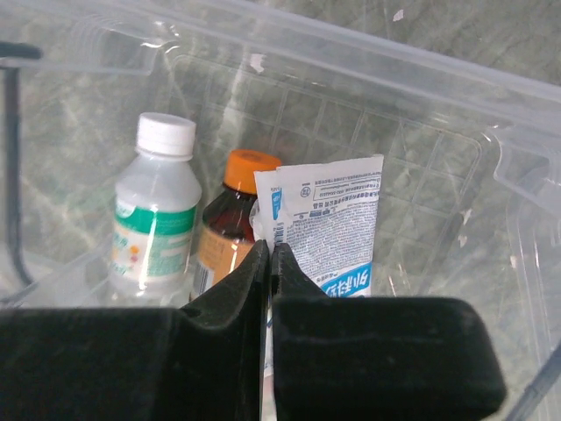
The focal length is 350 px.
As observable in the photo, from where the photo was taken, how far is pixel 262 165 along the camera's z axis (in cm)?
17.7

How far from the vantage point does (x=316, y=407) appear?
0.028m

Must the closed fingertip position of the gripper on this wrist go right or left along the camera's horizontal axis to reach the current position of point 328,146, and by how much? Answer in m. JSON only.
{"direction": "right", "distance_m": 0.027}

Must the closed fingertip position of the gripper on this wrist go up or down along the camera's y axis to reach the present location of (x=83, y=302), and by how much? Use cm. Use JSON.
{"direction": "down", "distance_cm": 5.5}

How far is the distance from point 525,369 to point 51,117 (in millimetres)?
347

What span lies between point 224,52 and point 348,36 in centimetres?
6.8

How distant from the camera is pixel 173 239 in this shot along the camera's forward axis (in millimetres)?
187

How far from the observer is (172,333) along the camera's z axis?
3.3cm

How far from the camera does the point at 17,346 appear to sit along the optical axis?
0.031 metres

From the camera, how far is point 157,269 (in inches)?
7.51

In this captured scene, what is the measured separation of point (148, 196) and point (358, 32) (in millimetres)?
138

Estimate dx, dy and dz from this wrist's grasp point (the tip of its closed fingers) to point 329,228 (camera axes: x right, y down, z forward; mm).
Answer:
(24, -7, 23)

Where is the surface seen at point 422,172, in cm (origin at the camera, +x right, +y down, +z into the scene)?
(7.6, -2.0, 19.4)

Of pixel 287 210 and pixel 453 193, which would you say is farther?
pixel 453 193

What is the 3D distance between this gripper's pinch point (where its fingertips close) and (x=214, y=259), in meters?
0.048

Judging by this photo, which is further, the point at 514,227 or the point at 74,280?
the point at 74,280

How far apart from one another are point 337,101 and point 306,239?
0.080 meters

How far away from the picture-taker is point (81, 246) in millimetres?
247

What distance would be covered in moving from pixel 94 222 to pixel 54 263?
0.175 feet

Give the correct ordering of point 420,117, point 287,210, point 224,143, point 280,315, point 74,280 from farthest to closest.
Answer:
point 74,280
point 224,143
point 420,117
point 287,210
point 280,315

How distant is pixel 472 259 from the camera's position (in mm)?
205

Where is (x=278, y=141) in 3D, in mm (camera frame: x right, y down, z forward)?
(-5, -39, 201)

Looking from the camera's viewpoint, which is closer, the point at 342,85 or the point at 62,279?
the point at 342,85

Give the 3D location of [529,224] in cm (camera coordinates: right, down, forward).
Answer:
(13.8, 0.9, 19.3)

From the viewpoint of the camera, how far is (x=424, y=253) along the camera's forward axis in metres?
0.208

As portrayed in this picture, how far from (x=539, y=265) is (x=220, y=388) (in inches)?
8.48

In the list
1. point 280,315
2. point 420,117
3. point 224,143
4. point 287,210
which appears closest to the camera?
point 280,315
